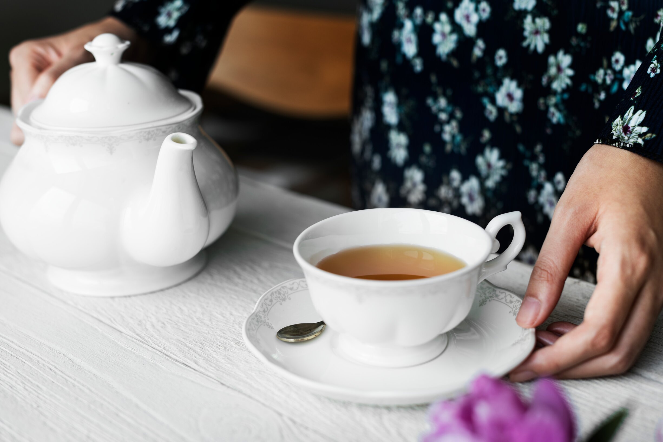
**Of the two, the teapot lid and the white saucer, which is closest to the camera?**
The white saucer

**Of the two, the white teacup and the point at (547, 173), which is closest to the camera?**
The white teacup

**Of the two, the point at (386, 305) and the point at (110, 56), which is closest to the camera?**
The point at (386, 305)

